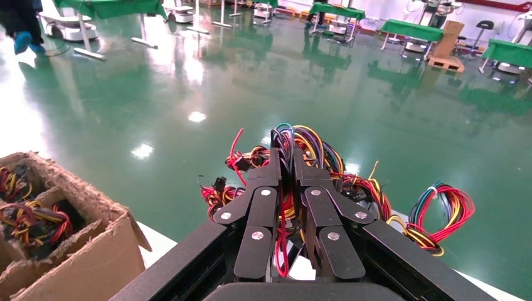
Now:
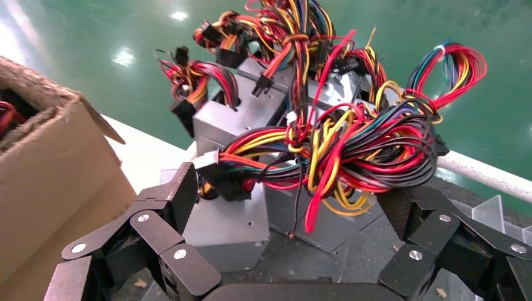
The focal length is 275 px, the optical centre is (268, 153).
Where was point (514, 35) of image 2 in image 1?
[502, 143]
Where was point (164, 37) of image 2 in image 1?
[185, 137]
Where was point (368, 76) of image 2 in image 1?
[375, 203]
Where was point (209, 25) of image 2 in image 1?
[242, 157]
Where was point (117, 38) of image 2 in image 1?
[142, 138]
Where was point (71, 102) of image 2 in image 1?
[121, 217]
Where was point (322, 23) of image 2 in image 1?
[334, 161]
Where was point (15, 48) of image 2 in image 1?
[53, 144]
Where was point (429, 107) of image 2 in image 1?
[430, 241]
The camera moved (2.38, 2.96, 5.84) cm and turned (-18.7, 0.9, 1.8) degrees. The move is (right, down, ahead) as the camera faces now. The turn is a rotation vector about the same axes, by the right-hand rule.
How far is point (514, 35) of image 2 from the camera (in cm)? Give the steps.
In image 1: (502, 143)
Lens distortion: small
Without the rotation = (502, 143) rotated by (18.7, -0.9, -1.8) degrees = (509, 41)
Parallax in y = 41 - 35 = 6 px, too small to triangulate
Estimated depth ≈ 190.8 cm
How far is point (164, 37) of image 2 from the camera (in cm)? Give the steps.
In image 1: (185, 137)
Lens distortion: small
Without the rotation = (185, 137) rotated by (18.7, -0.9, -1.8) degrees = (172, 44)
Parallax in x = 172 - 164 = 8 px, too small to triangulate
Estimated depth ≈ 158.4 cm
